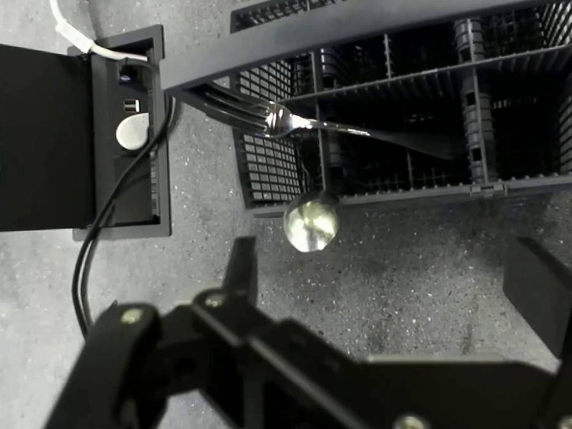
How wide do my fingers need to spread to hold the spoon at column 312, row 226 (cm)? ~4 cm
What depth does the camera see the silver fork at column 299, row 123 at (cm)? ~31 cm
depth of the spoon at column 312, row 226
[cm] ~28 cm
